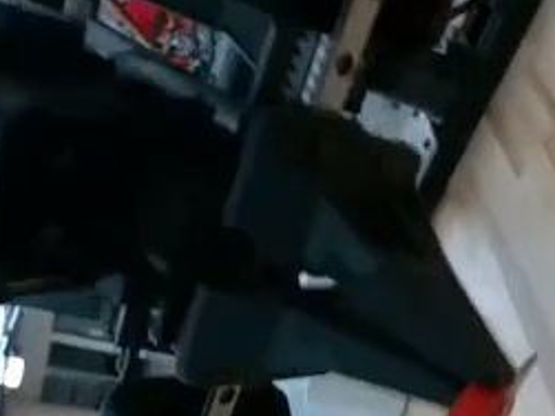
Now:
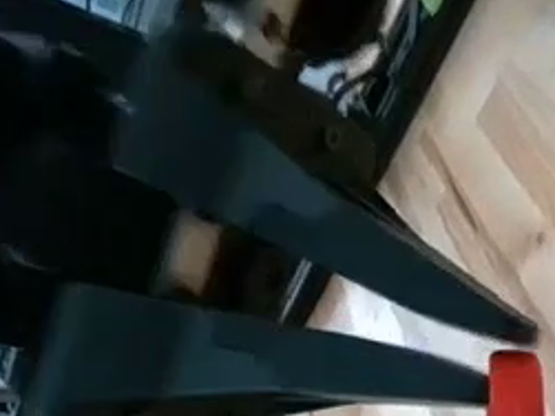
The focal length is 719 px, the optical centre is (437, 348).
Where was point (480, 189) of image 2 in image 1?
out of view
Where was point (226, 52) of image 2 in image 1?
moved
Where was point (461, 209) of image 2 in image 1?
out of view
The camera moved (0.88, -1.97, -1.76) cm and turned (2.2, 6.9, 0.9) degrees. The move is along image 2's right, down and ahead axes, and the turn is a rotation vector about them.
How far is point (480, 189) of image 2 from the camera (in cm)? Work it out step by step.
Same point in image 1: out of view, so can't triangulate
Estimated depth ~ 42.6 cm
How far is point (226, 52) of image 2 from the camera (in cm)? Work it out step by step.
Same point in image 1: it moved, so can't triangulate
Estimated depth ~ 12.7 cm
